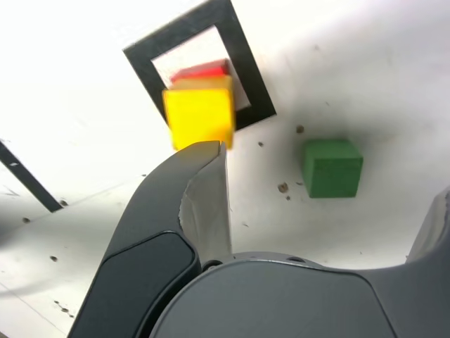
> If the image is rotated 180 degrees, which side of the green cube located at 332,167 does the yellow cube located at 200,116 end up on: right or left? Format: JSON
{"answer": "right"}
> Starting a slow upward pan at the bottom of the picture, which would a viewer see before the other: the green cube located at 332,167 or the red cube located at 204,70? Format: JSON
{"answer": "the green cube"}
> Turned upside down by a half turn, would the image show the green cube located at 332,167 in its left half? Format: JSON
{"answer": "yes"}
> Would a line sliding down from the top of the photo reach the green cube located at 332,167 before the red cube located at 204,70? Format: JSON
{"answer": "no"}
